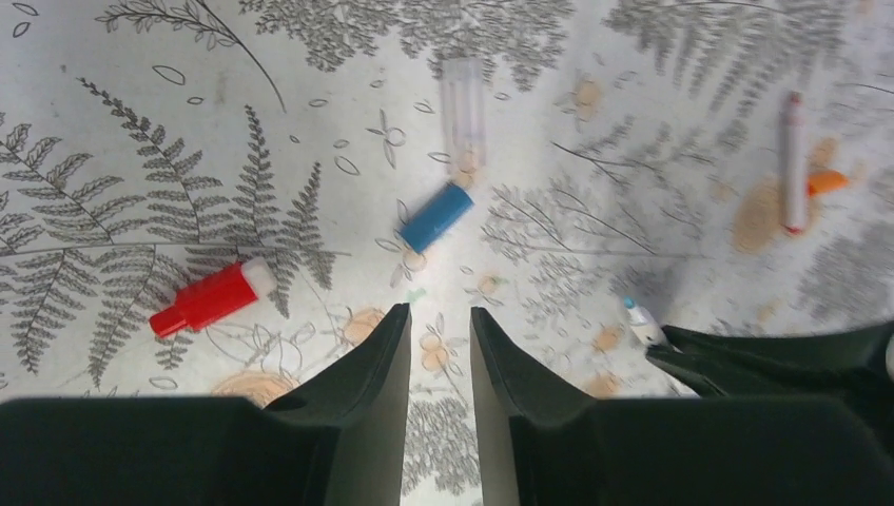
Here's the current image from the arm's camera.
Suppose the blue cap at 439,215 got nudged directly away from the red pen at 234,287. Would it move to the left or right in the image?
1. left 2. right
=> 2.
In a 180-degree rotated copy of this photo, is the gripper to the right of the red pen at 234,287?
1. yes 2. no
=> 2.
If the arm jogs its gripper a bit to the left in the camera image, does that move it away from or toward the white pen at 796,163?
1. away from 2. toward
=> 1.
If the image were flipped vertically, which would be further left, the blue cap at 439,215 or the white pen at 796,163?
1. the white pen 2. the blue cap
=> 2.
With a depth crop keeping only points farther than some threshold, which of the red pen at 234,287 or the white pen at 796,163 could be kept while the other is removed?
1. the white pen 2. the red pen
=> 1.
